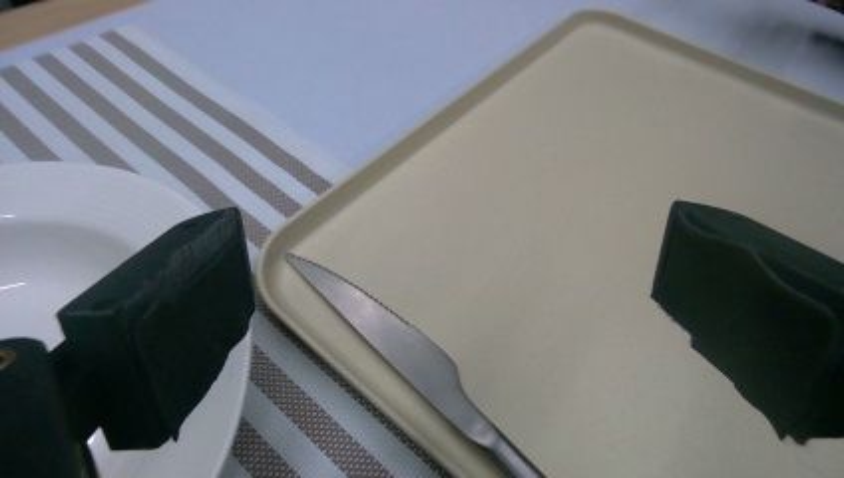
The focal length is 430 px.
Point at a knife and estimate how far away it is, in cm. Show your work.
Location: (399, 343)
Endpoints: (405, 377), (437, 344)
Apparent span = √((437 - 405)² + (377 - 344)²) = 46 px
True span ≈ 2.1 cm
Distance = focal length × true span / apparent span = 430 × 2.1 / 46 = 19.6 cm
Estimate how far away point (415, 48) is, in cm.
35.0
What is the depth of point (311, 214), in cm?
22.6
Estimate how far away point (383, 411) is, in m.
0.170
